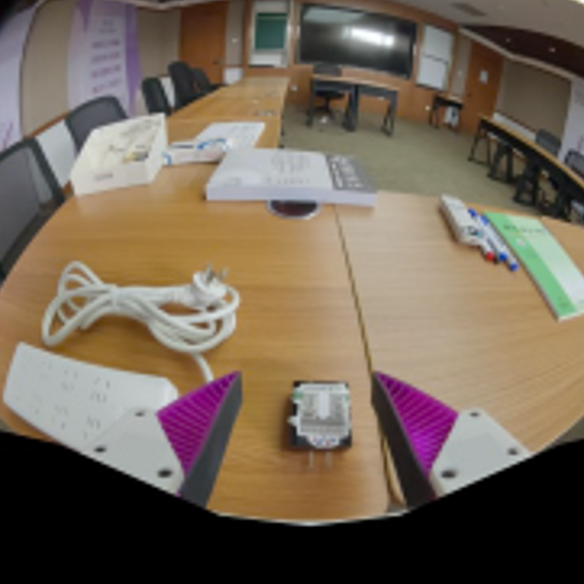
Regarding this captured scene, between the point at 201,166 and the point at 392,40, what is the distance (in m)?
5.679

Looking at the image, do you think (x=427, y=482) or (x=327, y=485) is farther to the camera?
(x=327, y=485)

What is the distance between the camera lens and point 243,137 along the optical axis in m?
0.673

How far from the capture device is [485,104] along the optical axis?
4.237 metres

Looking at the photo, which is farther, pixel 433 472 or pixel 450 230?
pixel 450 230

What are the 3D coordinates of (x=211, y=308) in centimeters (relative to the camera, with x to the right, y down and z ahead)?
(-7.8, 1.6, 26.6)

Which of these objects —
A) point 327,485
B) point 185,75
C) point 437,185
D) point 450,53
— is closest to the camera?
point 327,485

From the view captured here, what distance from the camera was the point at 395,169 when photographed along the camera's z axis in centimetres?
247.2

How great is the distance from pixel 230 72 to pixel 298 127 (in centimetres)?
244.6

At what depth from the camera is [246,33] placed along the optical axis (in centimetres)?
342.3

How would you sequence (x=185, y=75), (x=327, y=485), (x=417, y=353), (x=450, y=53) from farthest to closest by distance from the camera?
(x=450, y=53), (x=185, y=75), (x=417, y=353), (x=327, y=485)

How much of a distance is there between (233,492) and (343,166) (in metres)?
0.544

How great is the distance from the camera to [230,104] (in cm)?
108.9

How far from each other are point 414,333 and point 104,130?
0.753 metres

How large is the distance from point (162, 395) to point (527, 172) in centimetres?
379.8

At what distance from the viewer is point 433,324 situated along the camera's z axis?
11.06 inches

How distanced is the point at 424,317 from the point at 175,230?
13.81 inches

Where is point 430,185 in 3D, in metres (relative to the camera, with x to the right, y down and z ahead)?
(1.299, -0.987, 2.290)

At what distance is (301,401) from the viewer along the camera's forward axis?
0.199 m

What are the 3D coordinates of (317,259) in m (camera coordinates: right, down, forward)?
(0.032, -0.040, 0.349)

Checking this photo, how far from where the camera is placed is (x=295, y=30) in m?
3.417

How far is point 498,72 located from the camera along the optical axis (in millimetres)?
3507

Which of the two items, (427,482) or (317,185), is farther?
(317,185)
